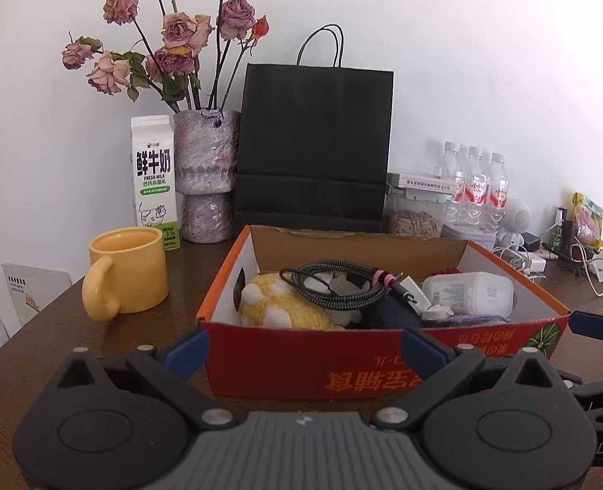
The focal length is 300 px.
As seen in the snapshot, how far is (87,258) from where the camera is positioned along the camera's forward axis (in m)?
0.657

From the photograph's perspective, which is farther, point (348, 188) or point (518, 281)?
point (348, 188)

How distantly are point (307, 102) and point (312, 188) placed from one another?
0.482 ft

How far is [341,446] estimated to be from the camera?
47 mm

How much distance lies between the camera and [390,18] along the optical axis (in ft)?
1.580

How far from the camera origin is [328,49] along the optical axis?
1.662 ft

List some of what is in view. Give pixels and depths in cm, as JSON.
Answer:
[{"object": "table", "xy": [146, 329], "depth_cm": 27.2}]

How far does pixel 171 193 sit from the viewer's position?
1.511 feet

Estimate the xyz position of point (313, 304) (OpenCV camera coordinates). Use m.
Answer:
(0.010, 0.048, 0.242)

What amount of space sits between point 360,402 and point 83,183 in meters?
0.764

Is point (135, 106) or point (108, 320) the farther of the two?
point (135, 106)

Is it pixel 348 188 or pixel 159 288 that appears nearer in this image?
pixel 159 288

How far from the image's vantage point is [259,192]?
1.637 ft

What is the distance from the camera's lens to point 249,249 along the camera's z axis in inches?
14.34

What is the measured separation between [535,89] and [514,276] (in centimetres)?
59.0

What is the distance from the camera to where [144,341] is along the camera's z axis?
0.253 meters

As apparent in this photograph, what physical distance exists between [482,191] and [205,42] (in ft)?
1.942

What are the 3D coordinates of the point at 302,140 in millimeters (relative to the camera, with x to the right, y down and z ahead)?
(1, -172, 473)
